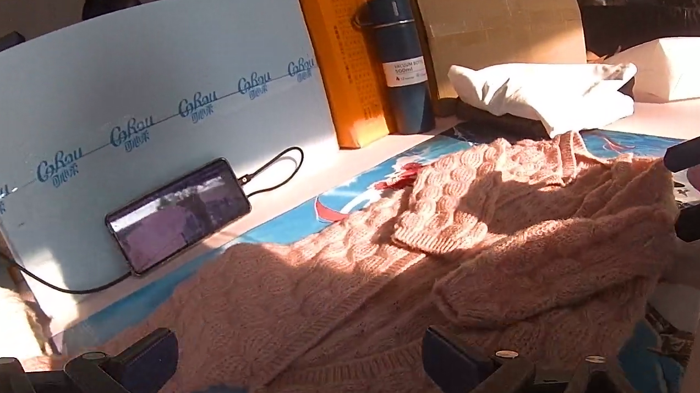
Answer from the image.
**Question:** Work out how far the pink knit seen at column 539, row 249 is from the phone seen at column 184, row 212.
**Answer:** ~35.1 centimetres

**Question:** From the camera's point of view, is the pink knit or the phone farther away?
**Answer:** the phone

**Question:** What width must the gripper clear to close on the phone?
**Answer:** ~7.1 centimetres

